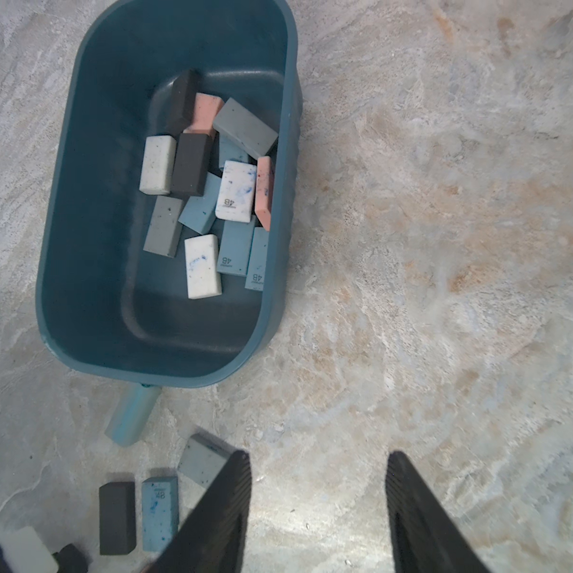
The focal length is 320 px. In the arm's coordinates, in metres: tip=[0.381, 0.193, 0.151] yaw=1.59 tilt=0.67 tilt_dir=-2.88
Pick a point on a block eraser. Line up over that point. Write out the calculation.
Block eraser: pixel (238, 182)
Spot straight below the gripper: (358, 400)
Gap right in the image ≈ -0.085 m
Gap up in the image ≈ 0.148 m
Image right, in the arm's axes = (cos(yaw), sin(yaw)) = (cos(1.59), sin(1.59)) = (-0.019, 1.000)
Image up, in the arm's axes = (-sin(yaw), cos(yaw)) = (-1.000, -0.019)
Move = gap right · image right + gap up · image up = -0.085 · (-0.019, 1.000) + 0.148 · (-1.000, -0.019) = (-0.146, -0.088) m
New position = tip + move = (0.381, 0.193) + (-0.146, -0.088) = (0.235, 0.105) m
Distance to move = √((-0.146)² + (-0.088)²) = 0.170 m
Lined up before the move (within 0.02 m)? 0.170 ≥ 0.02, so no
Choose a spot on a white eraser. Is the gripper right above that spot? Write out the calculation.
White eraser: pixel (203, 279)
Spot straight below the gripper: (358, 400)
Gap right in the image ≈ -0.114 m
Gap up in the image ≈ 0.081 m
Image right, in the arm's axes = (cos(yaw), sin(yaw)) = (cos(1.59), sin(1.59)) = (-0.019, 1.000)
Image up, in the arm's axes = (-sin(yaw), cos(yaw)) = (-1.000, -0.019)
Move = gap right · image right + gap up · image up = -0.114 · (-0.019, 1.000) + 0.081 · (-1.000, -0.019) = (-0.079, -0.116) m
New position = tip + move = (0.381, 0.193) + (-0.079, -0.116) = (0.302, 0.077) m
Distance to move = √((-0.079)² + (-0.116)²) = 0.140 m
Lined up (within 0.02 m)? 0.140 ≥ 0.02, so no
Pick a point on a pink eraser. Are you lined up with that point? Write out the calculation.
Pink eraser: pixel (263, 170)
Spot straight below the gripper: (358, 400)
Gap right in the image ≈ -0.062 m
Gap up in the image ≈ 0.149 m
Image right, in the arm's axes = (cos(yaw), sin(yaw)) = (cos(1.59), sin(1.59)) = (-0.019, 1.000)
Image up, in the arm's axes = (-sin(yaw), cos(yaw)) = (-1.000, -0.019)
Move = gap right · image right + gap up · image up = -0.062 · (-0.019, 1.000) + 0.149 · (-1.000, -0.019) = (-0.148, -0.065) m
New position = tip + move = (0.381, 0.193) + (-0.148, -0.065) = (0.233, 0.128) m
Distance to move = √((-0.148)² + (-0.065)²) = 0.162 m
Lined up (within 0.02 m)? 0.162 ≥ 0.02, so no
